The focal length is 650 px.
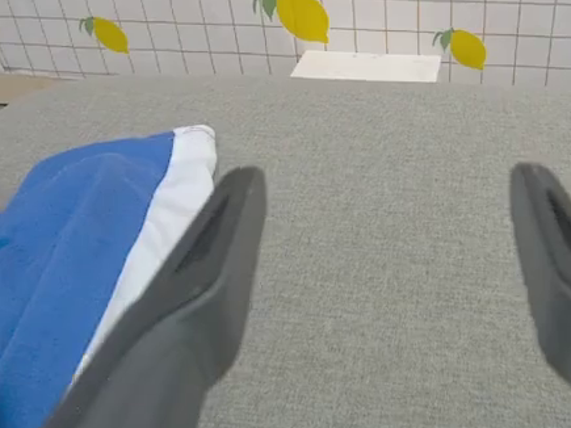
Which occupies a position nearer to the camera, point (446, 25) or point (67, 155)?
point (67, 155)

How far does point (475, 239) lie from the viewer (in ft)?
1.028

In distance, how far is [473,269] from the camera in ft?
0.978

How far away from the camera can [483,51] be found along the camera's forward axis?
92.3 centimetres

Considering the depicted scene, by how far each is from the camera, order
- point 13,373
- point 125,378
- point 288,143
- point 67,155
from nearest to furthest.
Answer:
point 125,378 → point 13,373 → point 67,155 → point 288,143

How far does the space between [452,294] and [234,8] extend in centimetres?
80.7

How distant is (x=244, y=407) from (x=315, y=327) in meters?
0.045

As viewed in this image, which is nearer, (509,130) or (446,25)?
(509,130)

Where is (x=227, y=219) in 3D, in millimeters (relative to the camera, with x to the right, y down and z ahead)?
(-9, 1, 101)

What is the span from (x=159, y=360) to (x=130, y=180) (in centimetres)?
24.8

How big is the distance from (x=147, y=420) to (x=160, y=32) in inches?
41.53

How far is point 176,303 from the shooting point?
87mm

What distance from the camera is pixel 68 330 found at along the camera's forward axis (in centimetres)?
24.5

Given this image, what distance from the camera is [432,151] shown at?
1.245 ft

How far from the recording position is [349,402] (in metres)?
0.256

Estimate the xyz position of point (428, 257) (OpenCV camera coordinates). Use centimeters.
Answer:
(6.8, 2.1, 30.8)

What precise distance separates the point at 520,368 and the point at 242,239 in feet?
0.631

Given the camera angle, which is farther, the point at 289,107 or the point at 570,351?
the point at 289,107

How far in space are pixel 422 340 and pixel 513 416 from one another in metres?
0.048

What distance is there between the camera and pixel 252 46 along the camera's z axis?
103.0cm

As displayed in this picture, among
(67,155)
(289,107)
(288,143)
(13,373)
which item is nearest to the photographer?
(13,373)

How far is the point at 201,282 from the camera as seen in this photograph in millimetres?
90

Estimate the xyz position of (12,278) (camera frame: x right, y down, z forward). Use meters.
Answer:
(-0.105, 0.024, 0.264)
